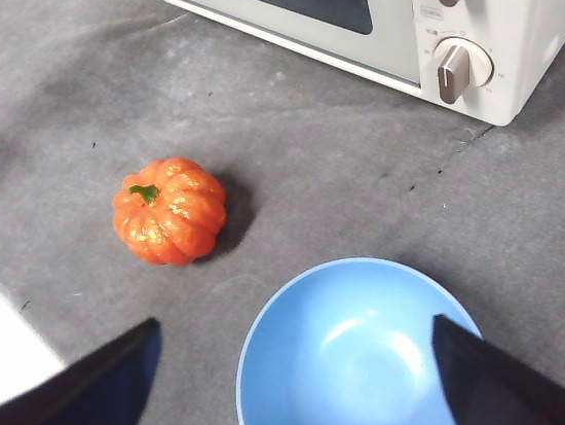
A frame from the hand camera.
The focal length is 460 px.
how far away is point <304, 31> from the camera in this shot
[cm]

Roughly 32.6 centimetres.

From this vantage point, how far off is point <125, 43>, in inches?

I'd say 19.5 inches.

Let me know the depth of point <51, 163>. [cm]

Maybe 45.6 centimetres.

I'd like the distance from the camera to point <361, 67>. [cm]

Close to 32.6 centimetres.

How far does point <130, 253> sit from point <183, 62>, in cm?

Close to 19.5 centimetres.

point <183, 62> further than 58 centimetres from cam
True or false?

false

